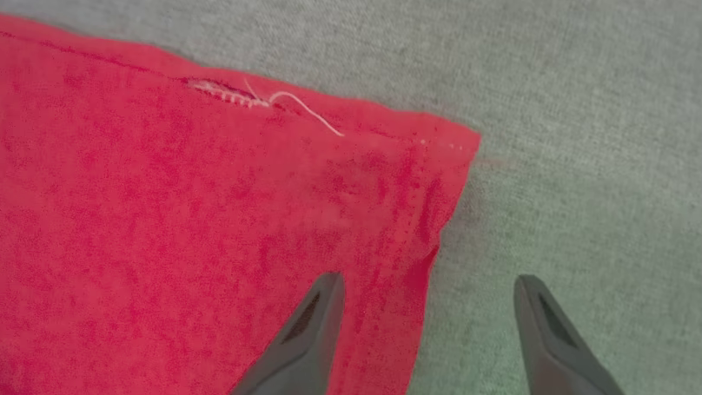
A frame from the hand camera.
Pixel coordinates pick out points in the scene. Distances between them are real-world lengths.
Compute the norm of the vector from point (43, 146) to point (16, 70).

2.5 centimeters

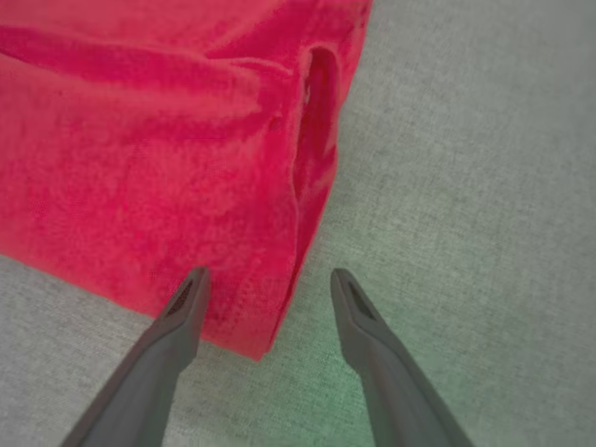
Compute the norm of the vector from point (500, 224) to point (329, 316).

8.8 centimeters

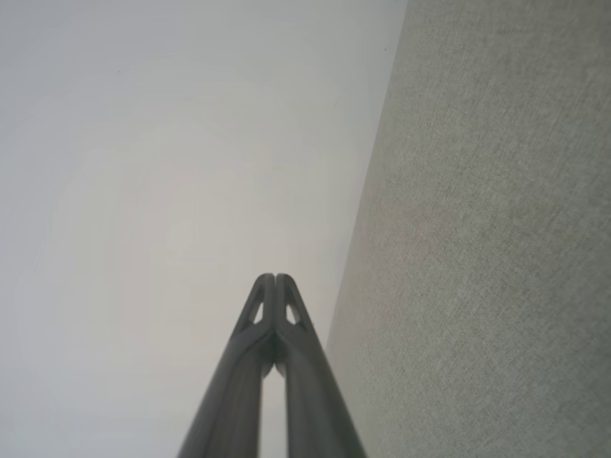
Compute the norm of the vector from point (603, 30) to point (563, 51).

1.7 centimeters

